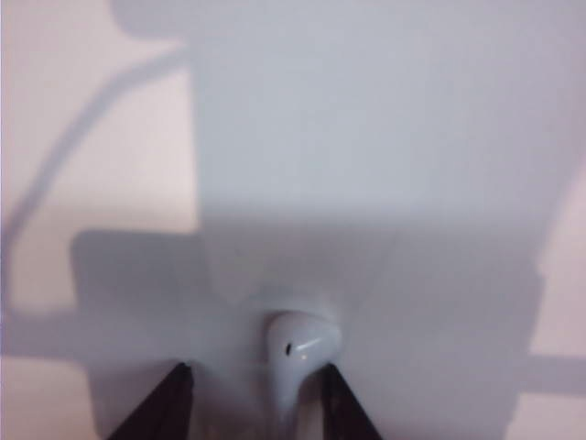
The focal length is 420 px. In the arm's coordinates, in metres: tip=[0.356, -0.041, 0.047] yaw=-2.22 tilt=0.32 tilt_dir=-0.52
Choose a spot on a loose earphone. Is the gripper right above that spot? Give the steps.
Loose earphone: at (298, 354)
Where the gripper would land: (259, 380)
Error right in the picture ≈ 0.008 m
Error up in the picture ≈ 0.009 m
Picture right, in the arm's axes = (cos(yaw), sin(yaw)) = (cos(-2.22), sin(-2.22)) = (-0.605, -0.797)
Picture up, in the arm's axes = (-sin(yaw), cos(yaw)) = (0.797, -0.605)
Move = error right × picture right + error up × picture up = 0.008 × (-0.605, -0.797) + 0.009 × (0.797, -0.605) = (0.002, -0.012) m
Target = tip + move = (0.356, -0.041) + (0.002, -0.012) = (0.358, -0.053) m
Length of the move = √(0.002² + (-0.012)²) = 0.012 m
Lined up (within 0.02 m)? 0.012 < 0.02, so yes
